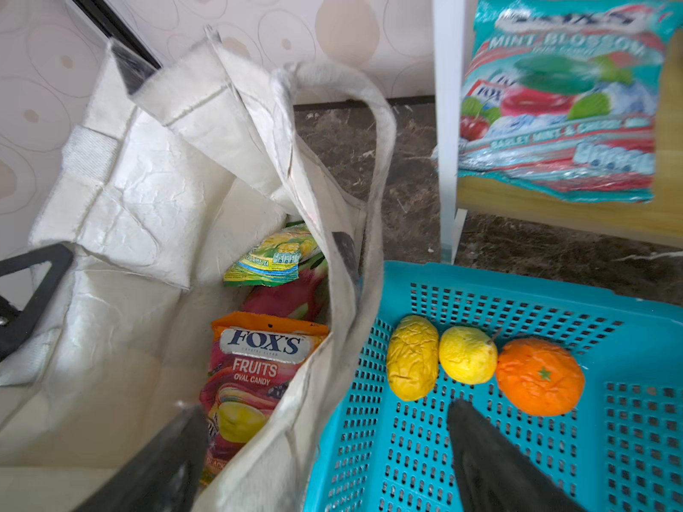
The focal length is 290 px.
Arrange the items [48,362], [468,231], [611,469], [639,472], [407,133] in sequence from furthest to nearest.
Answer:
[407,133] > [468,231] > [611,469] > [639,472] > [48,362]

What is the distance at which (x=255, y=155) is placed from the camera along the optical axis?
26.3 centimetres

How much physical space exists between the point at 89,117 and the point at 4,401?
0.21m

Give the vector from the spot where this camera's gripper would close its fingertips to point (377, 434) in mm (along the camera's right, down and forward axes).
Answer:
(46, 139, 231)

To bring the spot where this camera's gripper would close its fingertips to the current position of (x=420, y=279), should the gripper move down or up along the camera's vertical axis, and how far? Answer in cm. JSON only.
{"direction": "up", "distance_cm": 2.8}

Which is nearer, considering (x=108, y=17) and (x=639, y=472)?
(x=639, y=472)

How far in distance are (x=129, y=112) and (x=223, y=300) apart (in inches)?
8.49

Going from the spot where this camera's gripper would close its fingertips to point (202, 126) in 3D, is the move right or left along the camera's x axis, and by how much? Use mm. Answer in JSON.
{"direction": "left", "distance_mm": 104}

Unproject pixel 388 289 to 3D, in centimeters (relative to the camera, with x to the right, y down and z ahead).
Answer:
(4.9, 3.3, 30.5)

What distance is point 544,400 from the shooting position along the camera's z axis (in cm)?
25.9

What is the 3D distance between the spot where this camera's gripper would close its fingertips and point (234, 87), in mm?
199

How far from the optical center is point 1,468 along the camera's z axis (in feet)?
0.54

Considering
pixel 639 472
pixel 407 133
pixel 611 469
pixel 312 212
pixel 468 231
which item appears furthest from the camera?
pixel 407 133

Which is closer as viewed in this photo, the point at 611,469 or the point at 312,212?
the point at 312,212

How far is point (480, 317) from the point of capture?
0.987 feet

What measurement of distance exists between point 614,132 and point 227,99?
258 mm

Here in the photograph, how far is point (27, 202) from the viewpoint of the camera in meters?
0.45

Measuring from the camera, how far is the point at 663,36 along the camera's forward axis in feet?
0.69

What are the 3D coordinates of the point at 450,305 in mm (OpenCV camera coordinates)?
(112, 48, 301)

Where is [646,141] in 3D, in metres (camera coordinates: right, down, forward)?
(0.187, -0.066, 0.185)

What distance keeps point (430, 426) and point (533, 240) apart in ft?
0.79

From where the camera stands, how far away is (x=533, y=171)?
20.1cm

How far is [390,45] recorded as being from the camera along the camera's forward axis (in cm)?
45.5

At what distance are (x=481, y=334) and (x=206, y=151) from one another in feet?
1.01

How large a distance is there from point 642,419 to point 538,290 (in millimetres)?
123

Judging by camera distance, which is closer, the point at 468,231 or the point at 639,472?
the point at 639,472

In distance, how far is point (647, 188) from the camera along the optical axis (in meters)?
0.18
